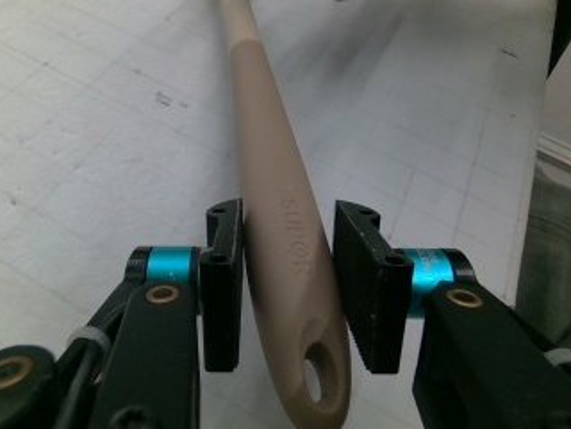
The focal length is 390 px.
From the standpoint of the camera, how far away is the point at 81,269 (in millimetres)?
125

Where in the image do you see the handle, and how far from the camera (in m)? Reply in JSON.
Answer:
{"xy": [275, 179], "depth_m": 0.097}

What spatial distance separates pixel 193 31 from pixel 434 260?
6.80 inches

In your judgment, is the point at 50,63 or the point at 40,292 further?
the point at 50,63

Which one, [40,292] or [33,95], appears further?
[33,95]

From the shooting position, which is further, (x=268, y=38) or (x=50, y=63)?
(x=268, y=38)

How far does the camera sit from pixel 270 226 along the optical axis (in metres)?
0.089

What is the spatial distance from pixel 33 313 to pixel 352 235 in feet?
0.335

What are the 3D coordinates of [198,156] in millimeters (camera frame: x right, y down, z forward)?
(-36, -24, 156)

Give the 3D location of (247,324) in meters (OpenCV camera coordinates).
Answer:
(-0.012, 0.033, 0.117)

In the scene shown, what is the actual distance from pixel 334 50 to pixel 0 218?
172mm

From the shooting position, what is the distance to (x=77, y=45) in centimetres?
17.4

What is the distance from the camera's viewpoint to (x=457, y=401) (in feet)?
0.209

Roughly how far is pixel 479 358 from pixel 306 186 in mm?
56

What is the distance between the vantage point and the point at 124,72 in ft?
0.560

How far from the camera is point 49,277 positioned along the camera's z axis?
4.76 inches

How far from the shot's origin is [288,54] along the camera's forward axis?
0.197 meters

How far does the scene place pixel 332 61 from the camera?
20.1 centimetres
